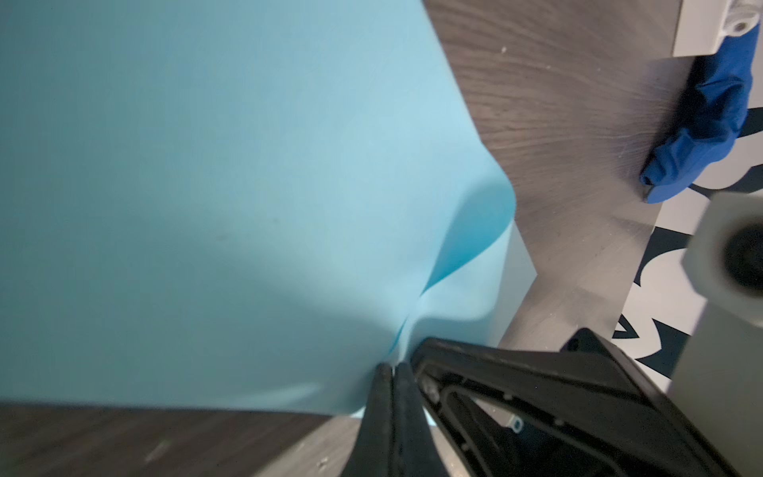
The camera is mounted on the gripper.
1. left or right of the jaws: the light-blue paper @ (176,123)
left
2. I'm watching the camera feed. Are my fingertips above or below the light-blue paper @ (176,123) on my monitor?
below
